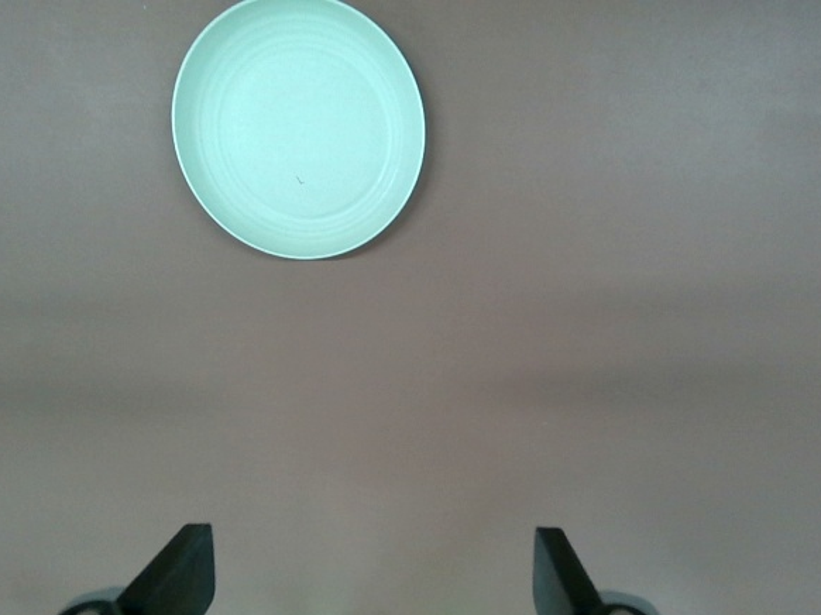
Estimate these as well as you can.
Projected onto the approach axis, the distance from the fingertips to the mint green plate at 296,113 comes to 37.0 cm.
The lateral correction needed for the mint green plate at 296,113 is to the left.
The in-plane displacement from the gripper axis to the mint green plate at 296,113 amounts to 9.6 cm to the left and 22.9 cm up.
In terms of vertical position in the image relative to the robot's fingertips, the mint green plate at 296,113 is further up.
